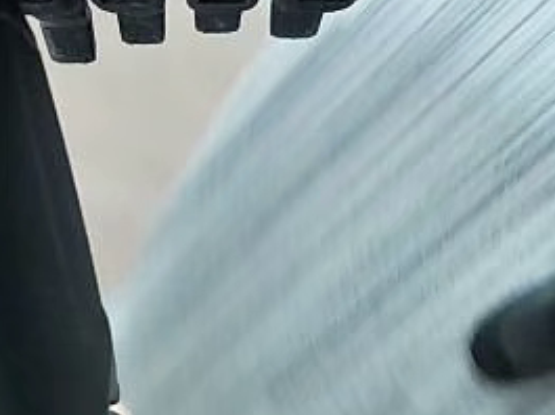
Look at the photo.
Operator: I want the one farther from the camera, pixel (78, 216) or pixel (486, 330).
Robot: Pixel (486, 330).
Operator: Camera distance of pixel (382, 214) (centimeters)?
Robot: 62.2 centimeters.
Operator: i need the depth for pixel (285, 143)
Use centimeters.
Robot: 66.7 centimeters.
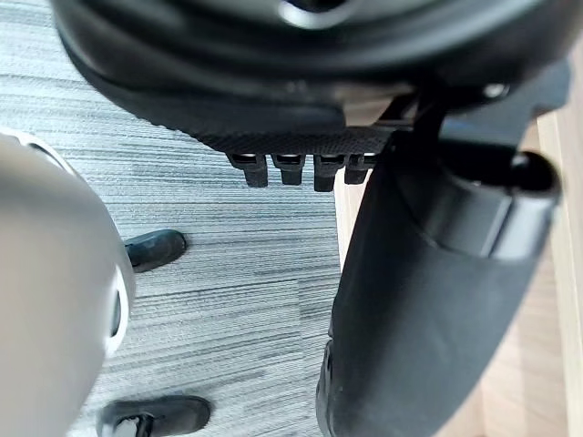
Operator: I want the one farther from the camera, pixel (532, 377) or pixel (147, 257).
Robot: Pixel (147, 257).
Operator: Camera distance of pixel (15, 278) (centimeters)?
Robot: 14.5 centimeters.
Operator: i need the depth for pixel (226, 238)
Use centimeters.
Robot: 58.3 centimeters.
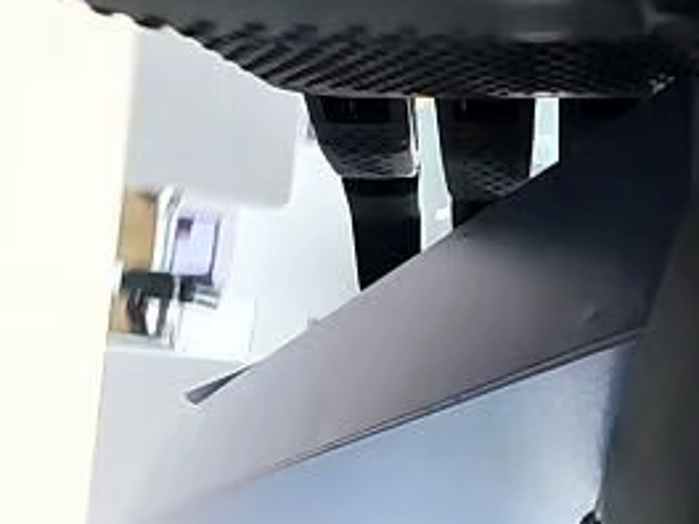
Operator: I want the one farther from the camera, pixel (636, 506) or pixel (509, 321).
Robot: Pixel (509, 321).
Operator: Camera distance of pixel (591, 520) (centimeters)?
Robot: 9.8 centimeters.
Operator: i need the depth for pixel (398, 348)
Use centimeters.
Robot: 11.7 centimeters.
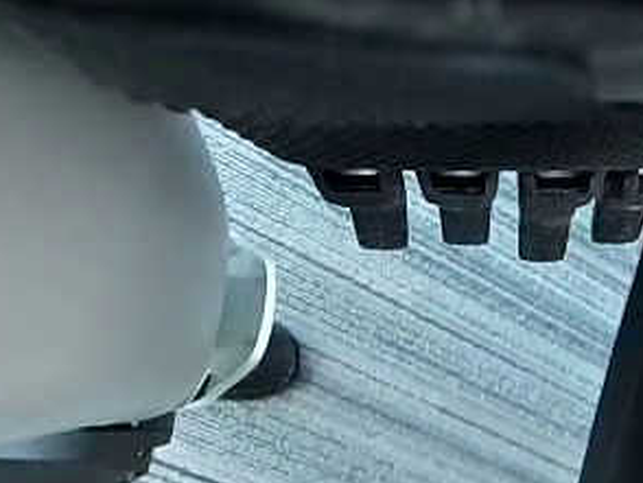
Operator: I want the one farther from the camera, pixel (121, 431) or pixel (283, 342).
Robot: Pixel (283, 342).
Operator: Camera distance of pixel (285, 208) (centimeters)?
Robot: 53.9 centimeters.
Operator: i need the depth for pixel (532, 302)
Use centimeters.
Robot: 54.8 centimeters.
